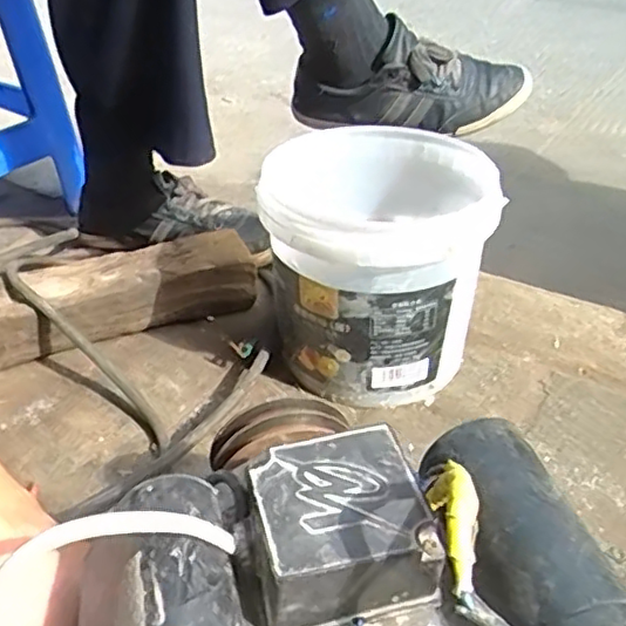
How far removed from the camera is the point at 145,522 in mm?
260

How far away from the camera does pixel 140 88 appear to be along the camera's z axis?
685 millimetres

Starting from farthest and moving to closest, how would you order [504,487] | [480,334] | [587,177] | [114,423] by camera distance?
1. [587,177]
2. [480,334]
3. [114,423]
4. [504,487]

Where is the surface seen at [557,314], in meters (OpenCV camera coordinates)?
(0.266, 0.002, 0.757)

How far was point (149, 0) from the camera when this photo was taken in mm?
633

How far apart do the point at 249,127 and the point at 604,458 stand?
4.672 ft

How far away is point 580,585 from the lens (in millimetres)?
257

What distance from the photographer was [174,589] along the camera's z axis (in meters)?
0.257

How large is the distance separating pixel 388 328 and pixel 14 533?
1.090ft

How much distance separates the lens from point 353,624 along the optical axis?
0.284 metres

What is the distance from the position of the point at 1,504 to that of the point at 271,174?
0.346 m

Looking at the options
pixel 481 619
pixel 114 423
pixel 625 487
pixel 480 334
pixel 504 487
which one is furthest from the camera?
pixel 480 334

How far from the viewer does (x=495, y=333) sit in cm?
72.9

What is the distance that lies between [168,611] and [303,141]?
0.466m

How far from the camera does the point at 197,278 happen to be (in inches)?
28.05

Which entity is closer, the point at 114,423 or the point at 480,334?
the point at 114,423

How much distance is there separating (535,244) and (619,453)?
691 mm

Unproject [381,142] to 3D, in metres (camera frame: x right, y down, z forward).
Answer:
(0.068, -0.170, 0.693)

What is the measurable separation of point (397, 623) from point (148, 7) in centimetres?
56.8

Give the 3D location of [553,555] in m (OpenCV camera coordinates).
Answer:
(0.092, 0.093, 0.267)

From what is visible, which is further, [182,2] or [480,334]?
[480,334]

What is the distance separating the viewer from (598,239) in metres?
1.150

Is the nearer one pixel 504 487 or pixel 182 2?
pixel 504 487
